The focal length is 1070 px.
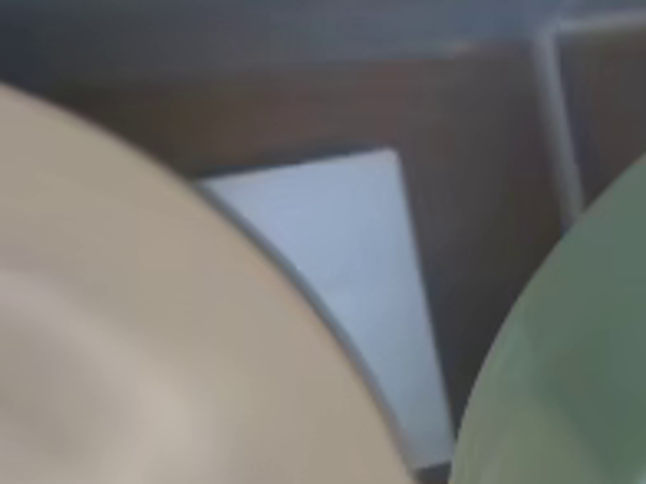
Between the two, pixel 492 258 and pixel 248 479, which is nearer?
pixel 248 479

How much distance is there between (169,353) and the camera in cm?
19.3

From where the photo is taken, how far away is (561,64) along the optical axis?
256 mm

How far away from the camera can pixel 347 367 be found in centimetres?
17.1

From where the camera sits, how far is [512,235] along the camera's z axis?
9.83 inches

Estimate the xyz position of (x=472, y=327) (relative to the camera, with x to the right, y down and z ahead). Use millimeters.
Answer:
(35, 20, 246)

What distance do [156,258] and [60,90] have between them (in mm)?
71

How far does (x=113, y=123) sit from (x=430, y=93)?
0.235ft

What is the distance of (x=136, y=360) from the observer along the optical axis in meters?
0.20

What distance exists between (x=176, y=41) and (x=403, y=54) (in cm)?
5.2

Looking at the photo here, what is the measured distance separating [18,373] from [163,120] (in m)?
0.07

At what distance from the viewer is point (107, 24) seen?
220 mm

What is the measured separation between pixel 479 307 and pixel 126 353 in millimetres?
86

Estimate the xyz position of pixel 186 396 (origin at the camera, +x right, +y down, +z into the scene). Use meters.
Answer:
(-0.024, 0.028, 0.196)

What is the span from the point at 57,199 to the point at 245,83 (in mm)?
74

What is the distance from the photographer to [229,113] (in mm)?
242

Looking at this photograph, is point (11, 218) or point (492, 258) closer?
point (11, 218)

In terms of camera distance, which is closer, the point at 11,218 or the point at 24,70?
the point at 11,218

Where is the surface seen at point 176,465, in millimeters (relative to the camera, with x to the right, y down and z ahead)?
(-26, 41, 203)

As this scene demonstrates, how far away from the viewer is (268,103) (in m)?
0.24

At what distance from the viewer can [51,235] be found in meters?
0.18
